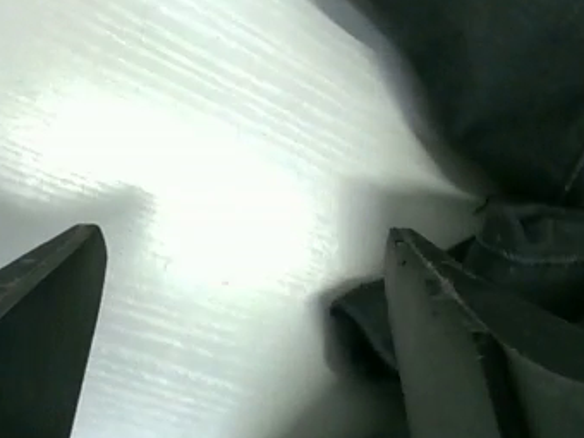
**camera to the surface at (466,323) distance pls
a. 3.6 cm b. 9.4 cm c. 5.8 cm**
b

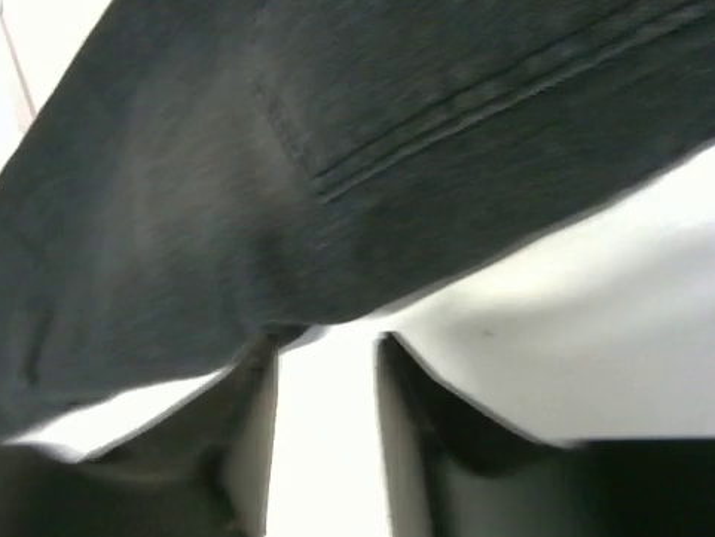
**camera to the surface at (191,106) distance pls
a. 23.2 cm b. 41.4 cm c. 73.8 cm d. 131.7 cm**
a

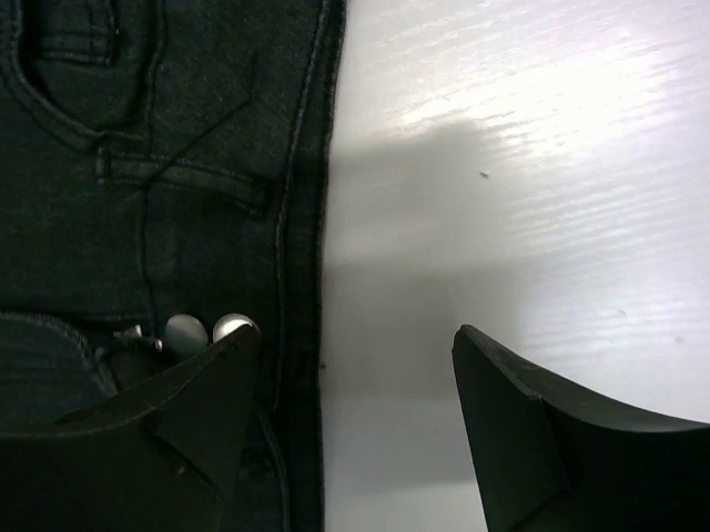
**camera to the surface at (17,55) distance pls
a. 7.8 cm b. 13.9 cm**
b

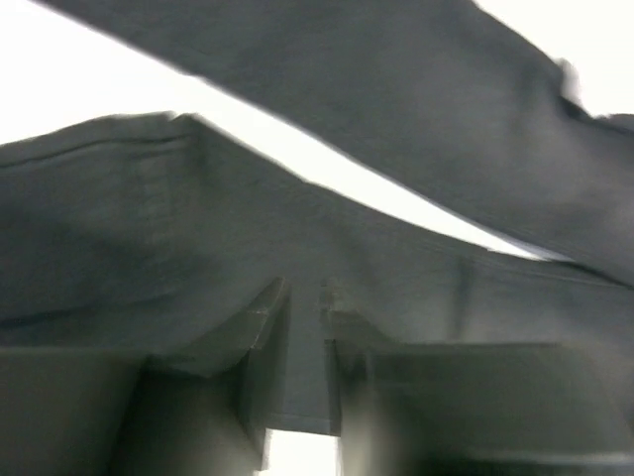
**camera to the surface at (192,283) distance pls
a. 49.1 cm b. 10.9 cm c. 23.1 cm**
c

